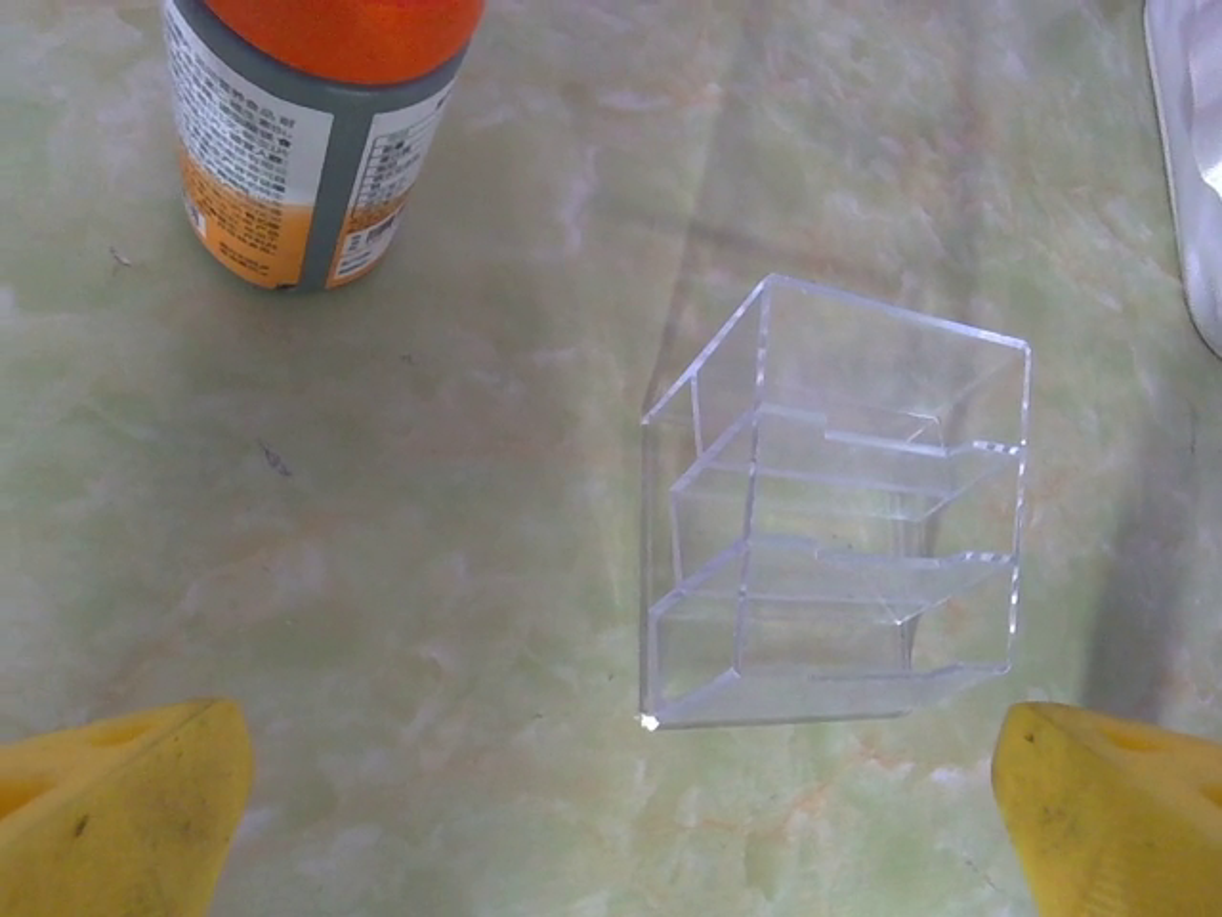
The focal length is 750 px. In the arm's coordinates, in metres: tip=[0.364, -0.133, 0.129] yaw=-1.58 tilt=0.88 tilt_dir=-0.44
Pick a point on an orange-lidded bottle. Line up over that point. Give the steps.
Orange-lidded bottle: at (308, 100)
Going straight down, the gripper lands at: (422, 676)
Error right in the picture ~ -0.046 m
Error up in the picture ~ 0.094 m
Picture right, in the arm's axes = (cos(yaw), sin(yaw)) = (cos(-1.58), sin(-1.58)) = (-0.009, -1.000)
Picture up, in the arm's axes = (-sin(yaw), cos(yaw)) = (1.000, -0.009)
Move = error right * picture right + error up * picture up = -0.046 * (-0.009, -1.000) + 0.094 * (1.000, -0.009) = (0.094, 0.045) m
New position = tip + move = (0.364, -0.133) + (0.094, 0.045) = (0.458, -0.088) m
Length of the move = sqrt(0.094**2 + 0.045**2) = 0.104 m
Lined up before the move (within 0.02 m)? 0.104 >= 0.02, so no
